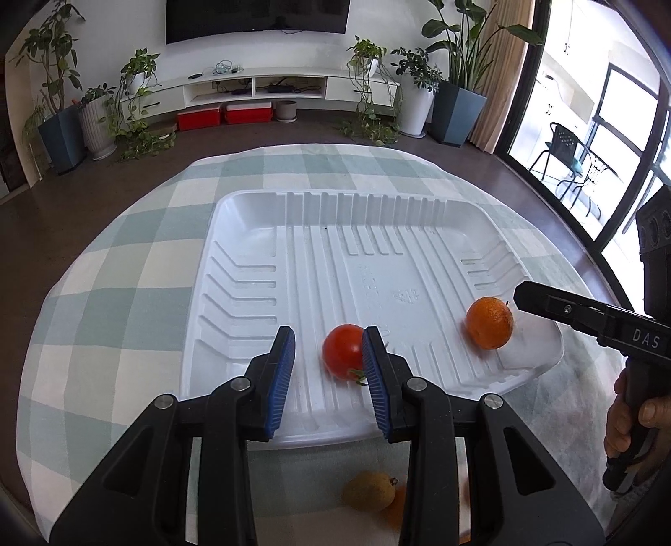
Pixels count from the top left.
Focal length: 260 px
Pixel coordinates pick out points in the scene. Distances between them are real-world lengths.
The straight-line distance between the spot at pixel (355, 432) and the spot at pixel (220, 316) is 12.0 centimeters.
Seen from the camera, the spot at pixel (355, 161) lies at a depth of 37.7 centimeters.
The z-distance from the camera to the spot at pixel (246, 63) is 152.3 centimeters.
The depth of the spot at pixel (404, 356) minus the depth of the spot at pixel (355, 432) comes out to 6.7 centimeters.
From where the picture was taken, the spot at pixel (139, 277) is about 19.4 centimeters away.
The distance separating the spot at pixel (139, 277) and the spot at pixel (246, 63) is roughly 218.0 centimeters.
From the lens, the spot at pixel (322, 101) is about 187.6 centimeters away.
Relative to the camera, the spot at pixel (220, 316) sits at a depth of 17.4 centimeters.
